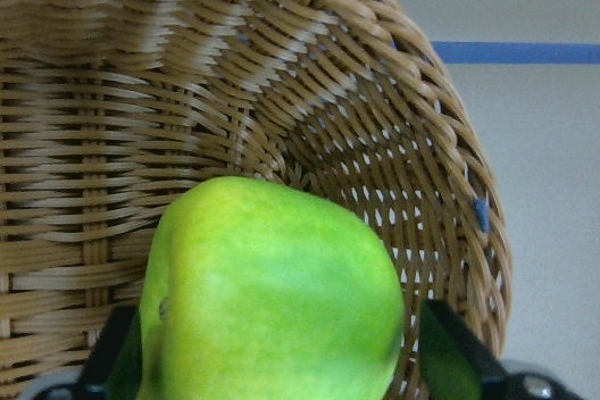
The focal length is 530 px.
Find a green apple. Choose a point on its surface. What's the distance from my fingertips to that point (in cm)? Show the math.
Where the fingertips would meet: pixel (277, 321), depth: about 16.0 cm
Green apple: pixel (273, 300), depth: about 14.2 cm
Ahead = object depth - fingertip depth = 14.2 - 16.0 = -1.8 cm
Right of the fingertips: about -0.2 cm
Down from the fingertips: about -1.2 cm
Total distance = sqrt(ahead^2 + right^2 + down^2) = sqrt((-1.8)^2 + (-0.2)^2 + (-1.2)^2) = 2.2 cm
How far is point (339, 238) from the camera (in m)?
0.155
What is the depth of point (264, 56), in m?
0.186
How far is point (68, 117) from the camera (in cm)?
18.7
